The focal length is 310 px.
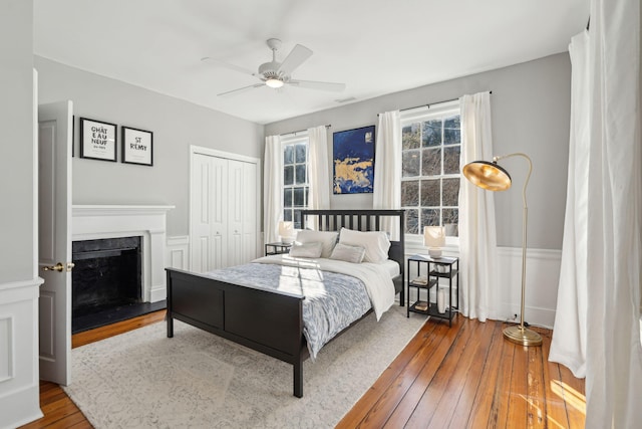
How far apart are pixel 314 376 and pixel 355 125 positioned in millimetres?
3502

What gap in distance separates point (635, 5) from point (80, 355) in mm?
3920

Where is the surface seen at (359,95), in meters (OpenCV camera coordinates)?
(0.55, -1.70, 4.39)

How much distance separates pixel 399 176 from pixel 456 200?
800 mm

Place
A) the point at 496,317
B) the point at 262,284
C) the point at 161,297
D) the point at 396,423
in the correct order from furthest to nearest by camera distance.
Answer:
the point at 161,297 > the point at 496,317 > the point at 262,284 > the point at 396,423

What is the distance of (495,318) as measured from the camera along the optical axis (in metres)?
3.48

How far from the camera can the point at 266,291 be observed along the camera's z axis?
7.55 feet

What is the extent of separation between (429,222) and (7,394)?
411cm

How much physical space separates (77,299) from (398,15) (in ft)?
15.0

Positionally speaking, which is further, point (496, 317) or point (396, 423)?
point (496, 317)

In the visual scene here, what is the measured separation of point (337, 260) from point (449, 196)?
166 cm

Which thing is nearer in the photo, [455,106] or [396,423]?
[396,423]

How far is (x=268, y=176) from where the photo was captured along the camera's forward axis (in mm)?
5605

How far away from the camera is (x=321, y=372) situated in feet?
7.88

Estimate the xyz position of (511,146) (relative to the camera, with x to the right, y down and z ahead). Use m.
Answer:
(2.14, -0.77, 3.44)

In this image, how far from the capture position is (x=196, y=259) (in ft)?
15.5

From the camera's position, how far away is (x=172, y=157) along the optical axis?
4.42m

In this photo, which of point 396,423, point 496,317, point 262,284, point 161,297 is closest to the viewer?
point 396,423

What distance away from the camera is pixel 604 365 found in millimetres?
962

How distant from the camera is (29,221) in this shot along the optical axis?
1.92 metres

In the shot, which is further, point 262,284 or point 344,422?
point 262,284

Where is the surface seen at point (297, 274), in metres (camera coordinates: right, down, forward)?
(-0.24, 0.62, 3.17)

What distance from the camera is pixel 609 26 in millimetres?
921
